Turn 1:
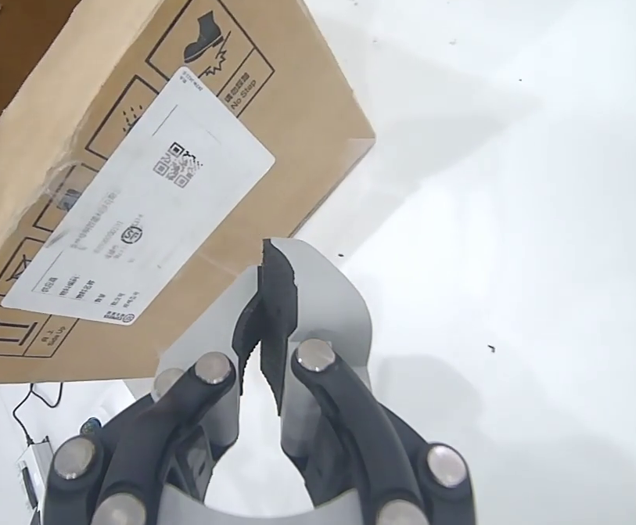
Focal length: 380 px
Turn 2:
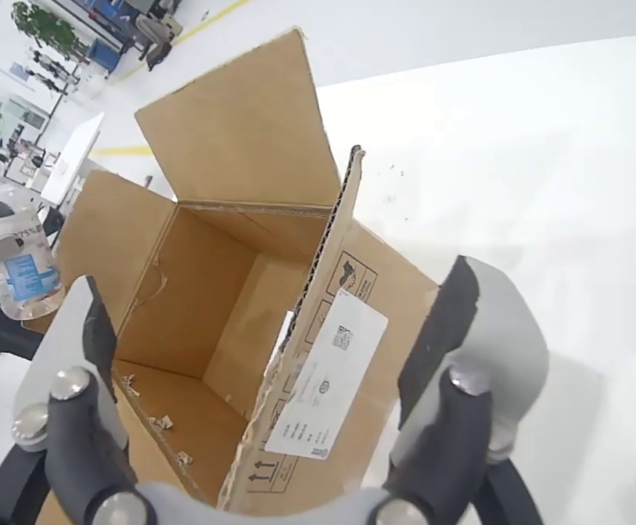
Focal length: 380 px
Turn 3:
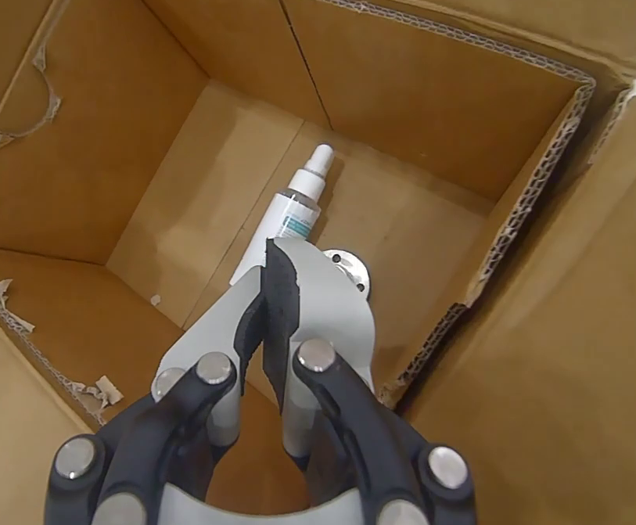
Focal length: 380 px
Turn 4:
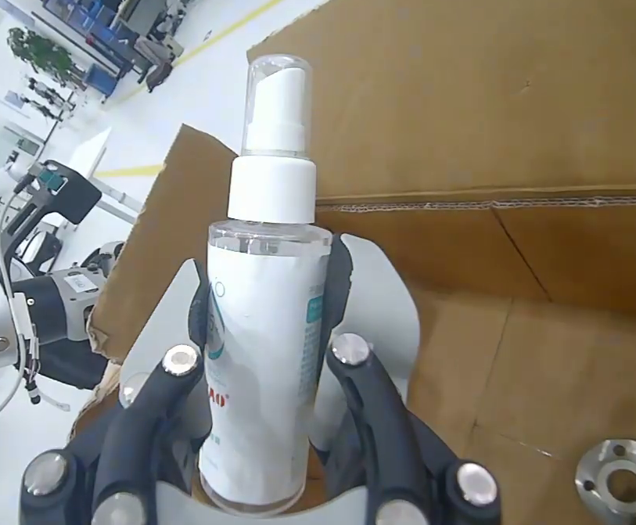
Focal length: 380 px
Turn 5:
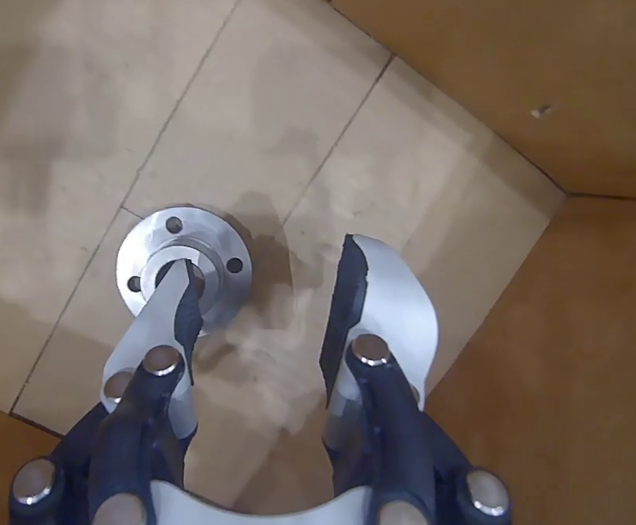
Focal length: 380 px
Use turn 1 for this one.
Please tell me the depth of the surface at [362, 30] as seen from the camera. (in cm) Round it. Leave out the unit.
27
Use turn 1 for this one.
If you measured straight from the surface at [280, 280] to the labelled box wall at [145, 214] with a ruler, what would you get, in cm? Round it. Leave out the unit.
9
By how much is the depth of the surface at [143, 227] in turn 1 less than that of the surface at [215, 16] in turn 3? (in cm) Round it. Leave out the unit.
6
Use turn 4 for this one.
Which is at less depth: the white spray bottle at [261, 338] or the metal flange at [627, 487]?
white spray bottle
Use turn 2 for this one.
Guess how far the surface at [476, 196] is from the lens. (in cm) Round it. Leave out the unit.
40
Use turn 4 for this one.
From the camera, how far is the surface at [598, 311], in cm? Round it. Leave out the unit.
29
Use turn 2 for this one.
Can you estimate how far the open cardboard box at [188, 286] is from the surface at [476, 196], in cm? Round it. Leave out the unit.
37
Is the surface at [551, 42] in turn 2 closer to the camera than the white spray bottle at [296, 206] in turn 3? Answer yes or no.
no
